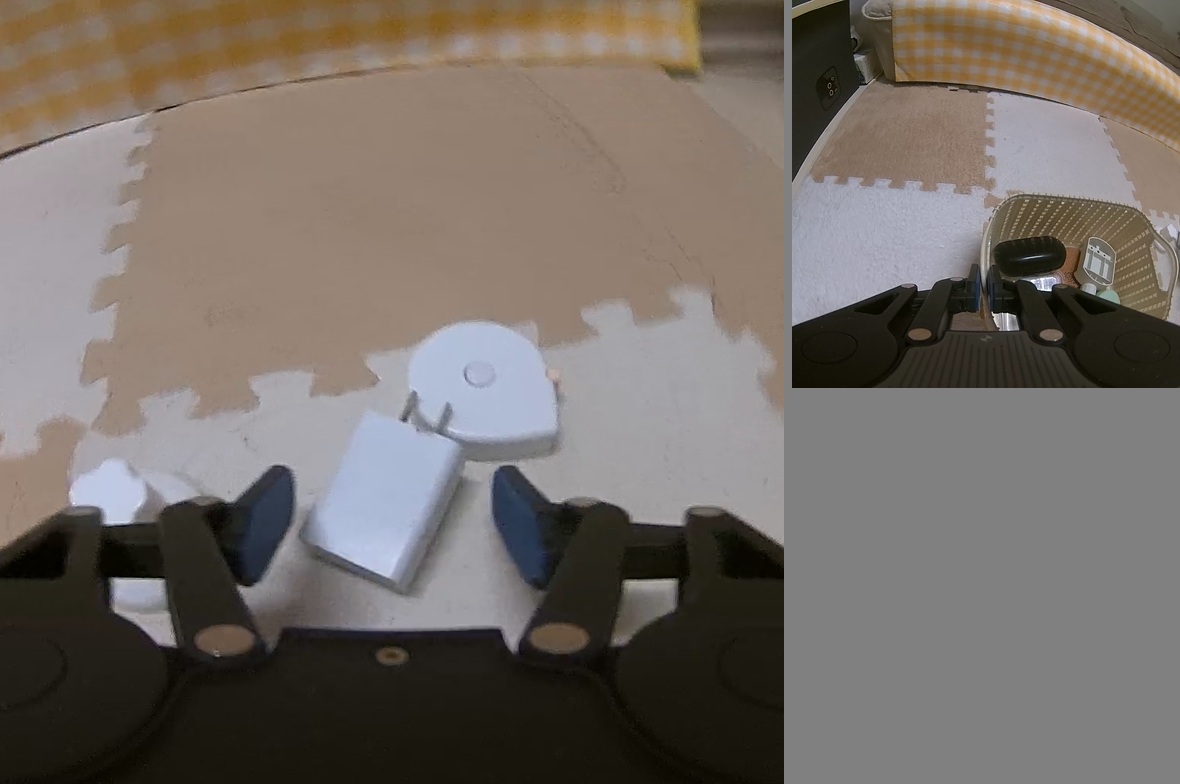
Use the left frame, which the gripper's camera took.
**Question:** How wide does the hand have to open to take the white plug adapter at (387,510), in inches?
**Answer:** 1.4 in wide.

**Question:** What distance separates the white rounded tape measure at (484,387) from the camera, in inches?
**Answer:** 7.7 in, roughly.

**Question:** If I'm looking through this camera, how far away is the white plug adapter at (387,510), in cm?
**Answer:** 15.9 cm.

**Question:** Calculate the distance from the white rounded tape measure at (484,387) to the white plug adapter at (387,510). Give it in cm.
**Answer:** My estimate is 5.9 cm.

